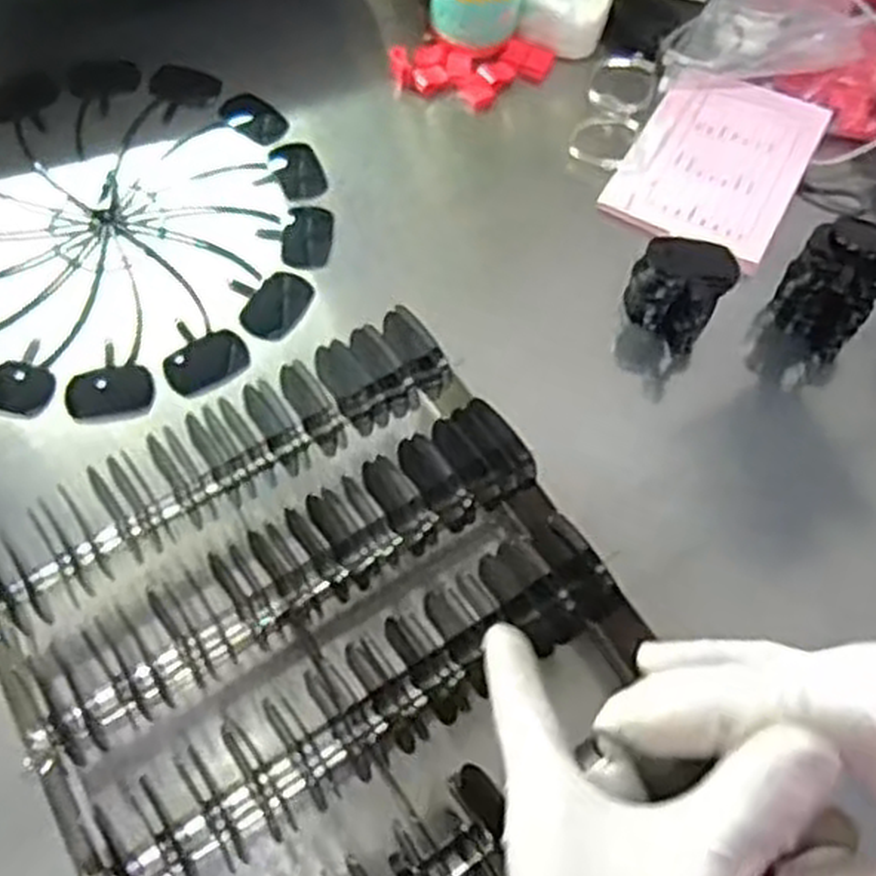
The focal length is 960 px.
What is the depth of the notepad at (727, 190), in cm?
75.7
